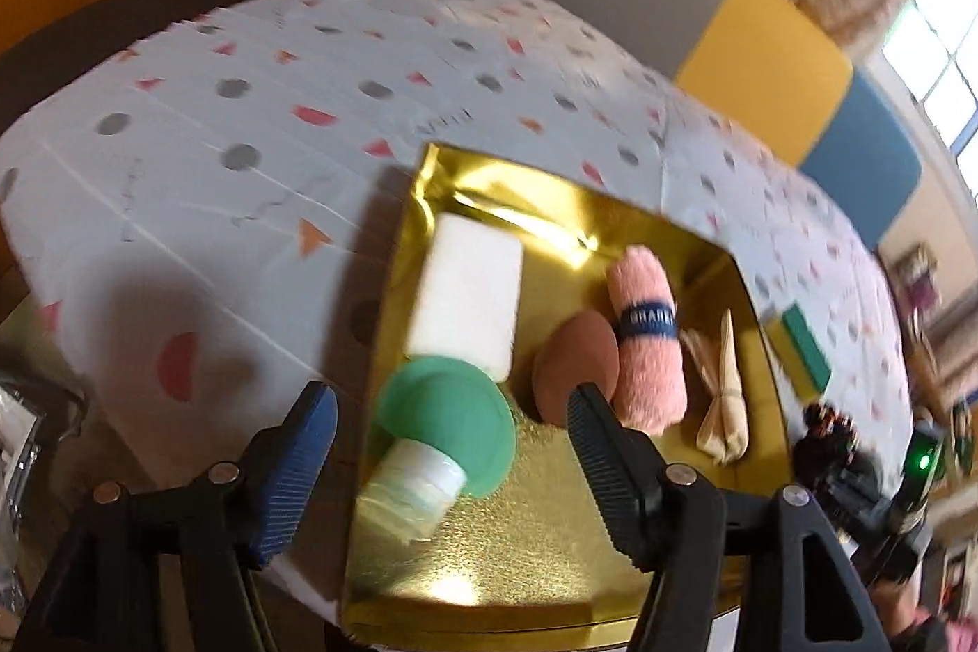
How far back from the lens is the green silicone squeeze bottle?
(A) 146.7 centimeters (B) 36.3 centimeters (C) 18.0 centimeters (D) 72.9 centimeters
(C) 18.0 centimeters
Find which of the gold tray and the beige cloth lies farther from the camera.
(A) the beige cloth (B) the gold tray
(A) the beige cloth
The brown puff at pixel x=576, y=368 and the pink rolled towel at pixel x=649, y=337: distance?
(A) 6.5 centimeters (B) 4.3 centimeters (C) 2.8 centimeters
(A) 6.5 centimeters
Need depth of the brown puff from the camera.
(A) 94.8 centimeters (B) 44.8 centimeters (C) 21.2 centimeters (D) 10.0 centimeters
(C) 21.2 centimeters
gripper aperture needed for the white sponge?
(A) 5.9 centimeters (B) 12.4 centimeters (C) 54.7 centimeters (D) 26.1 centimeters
(A) 5.9 centimeters
